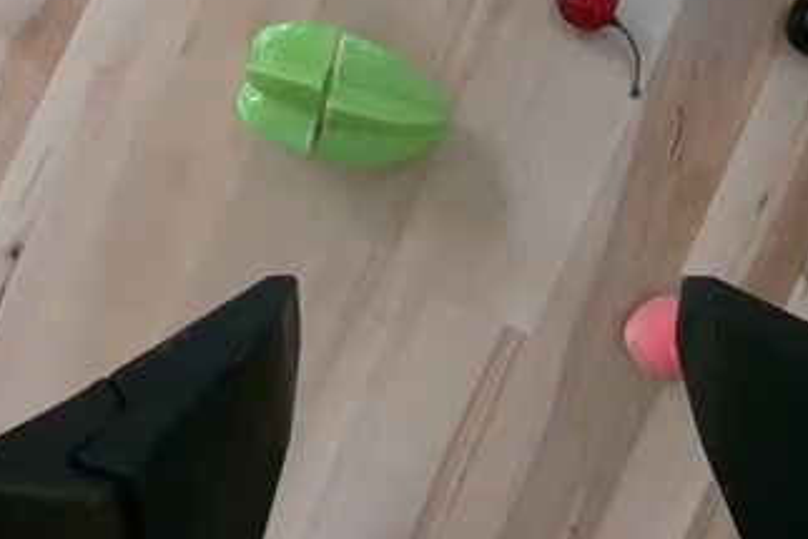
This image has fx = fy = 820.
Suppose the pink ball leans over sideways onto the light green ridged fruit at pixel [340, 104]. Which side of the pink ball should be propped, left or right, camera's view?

left

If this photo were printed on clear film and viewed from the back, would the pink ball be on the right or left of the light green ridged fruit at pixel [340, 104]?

left

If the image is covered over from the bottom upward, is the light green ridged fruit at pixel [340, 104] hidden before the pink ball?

no

